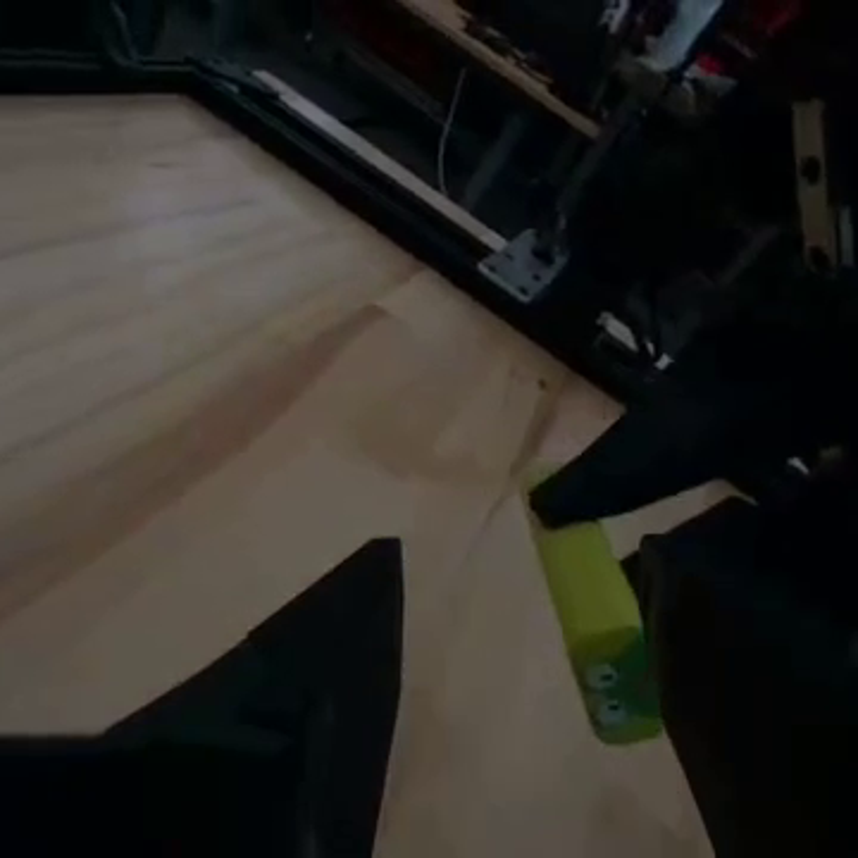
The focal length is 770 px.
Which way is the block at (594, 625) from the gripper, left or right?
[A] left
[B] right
B
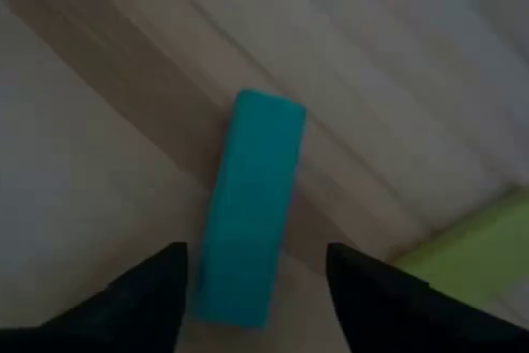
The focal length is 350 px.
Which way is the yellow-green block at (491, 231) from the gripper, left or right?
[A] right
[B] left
A
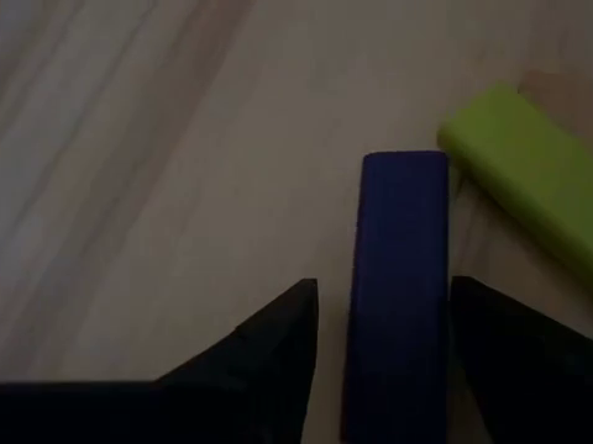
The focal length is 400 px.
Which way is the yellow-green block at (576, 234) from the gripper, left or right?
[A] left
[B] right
B
